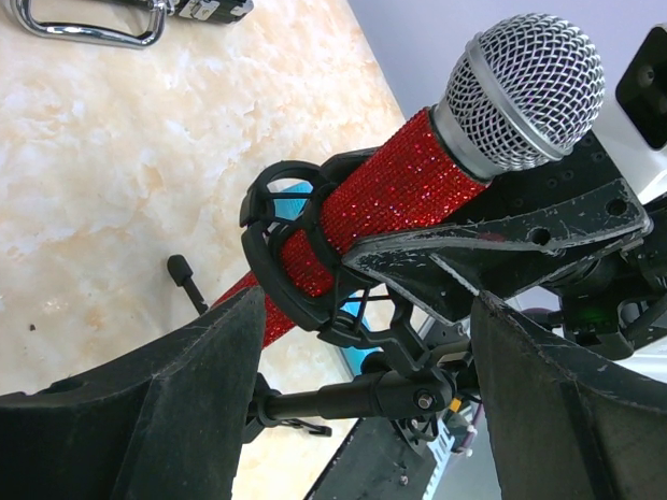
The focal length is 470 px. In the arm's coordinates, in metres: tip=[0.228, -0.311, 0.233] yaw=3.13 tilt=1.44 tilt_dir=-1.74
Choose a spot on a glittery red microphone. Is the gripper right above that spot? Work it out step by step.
Glittery red microphone: at (509, 120)
Spot straight below the gripper: (92, 389)
Error right in the picture ≈ 0.010 m
Error up in the picture ≈ 0.050 m
Picture right, in the arm's axes = (cos(yaw), sin(yaw)) = (cos(3.13), sin(3.13)) = (-1.000, 0.012)
Picture up, in the arm's axes = (-sin(yaw), cos(yaw)) = (-0.012, -1.000)
Move = error right × picture right + error up × picture up = 0.010 × (-1.000, 0.012) + 0.050 × (-0.012, -1.000) = (-0.011, -0.050) m
New position = tip + move = (0.228, -0.311) + (-0.011, -0.050) = (0.217, -0.361) m
Distance to move = √((-0.011)² + (-0.050)²) = 0.051 m
Lined up (within 0.02 m)? 0.051 ≥ 0.02, so no
